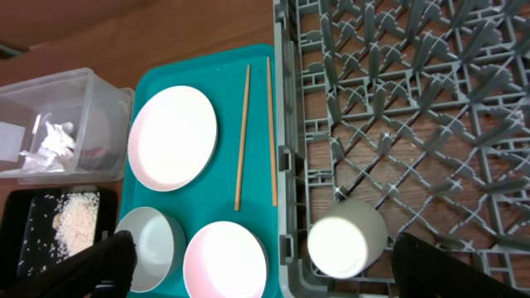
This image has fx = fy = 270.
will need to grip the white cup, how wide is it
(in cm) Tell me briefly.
It's about 5.8 cm across.

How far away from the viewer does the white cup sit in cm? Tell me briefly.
Approximately 23.9 cm.

